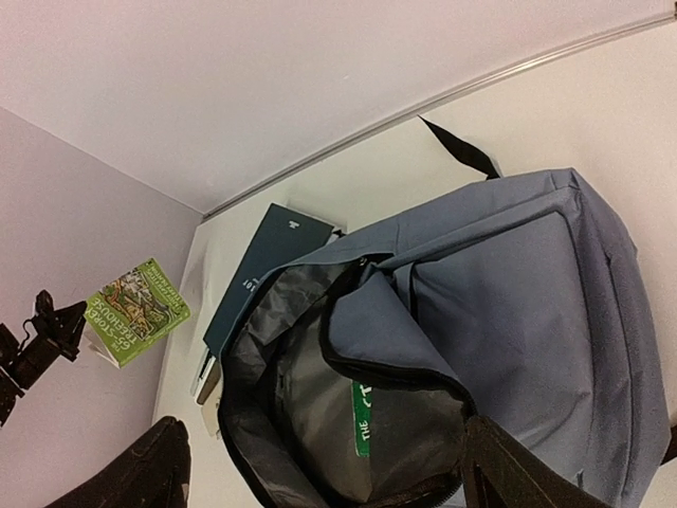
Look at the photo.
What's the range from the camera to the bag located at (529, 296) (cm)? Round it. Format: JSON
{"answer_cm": 24}

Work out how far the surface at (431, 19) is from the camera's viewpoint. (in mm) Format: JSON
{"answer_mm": 398}

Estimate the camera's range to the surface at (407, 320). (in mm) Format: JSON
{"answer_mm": 256}

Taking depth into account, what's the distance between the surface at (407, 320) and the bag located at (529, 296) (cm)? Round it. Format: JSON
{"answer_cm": 9}

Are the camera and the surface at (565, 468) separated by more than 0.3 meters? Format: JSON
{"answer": false}

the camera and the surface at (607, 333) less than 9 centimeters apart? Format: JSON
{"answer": false}

